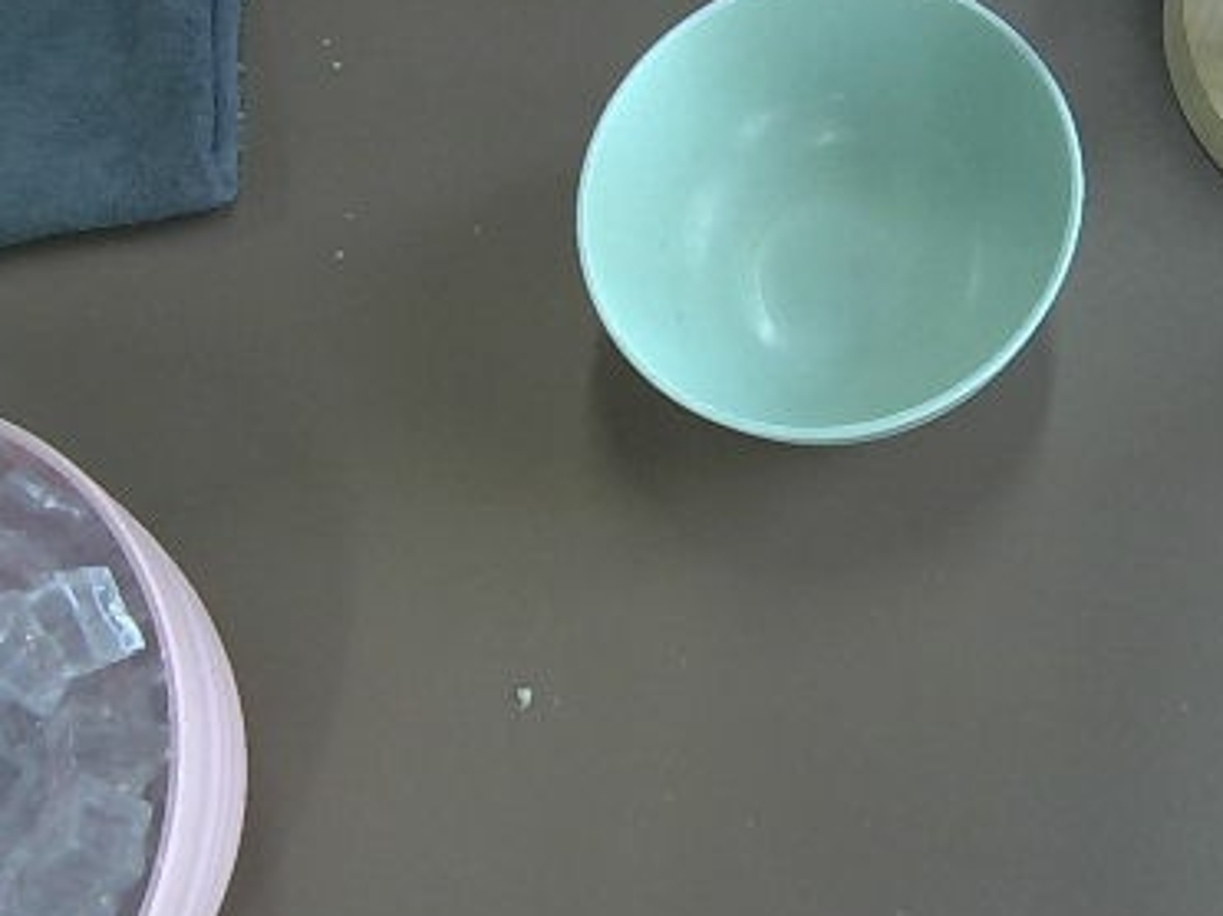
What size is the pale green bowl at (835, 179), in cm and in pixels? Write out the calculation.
Physical span ≈ 13.4 cm
Edges: (652, 382), (1007, 28)
Span in the image = √((1007 − 652)² + (382 − 28)²) = 501 px
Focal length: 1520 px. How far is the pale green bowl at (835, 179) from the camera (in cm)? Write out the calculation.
Depth = focal length × physical span / span in the image = 1520 × 13.4 / 501 = 40.7 cm
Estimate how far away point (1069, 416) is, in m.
0.43
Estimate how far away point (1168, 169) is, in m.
0.45
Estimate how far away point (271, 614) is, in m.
0.46
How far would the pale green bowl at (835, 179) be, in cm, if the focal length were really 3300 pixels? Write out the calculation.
Depth = focal length × physical span / span in the image = 3300 × 13.4 / 501 = 88.3 cm
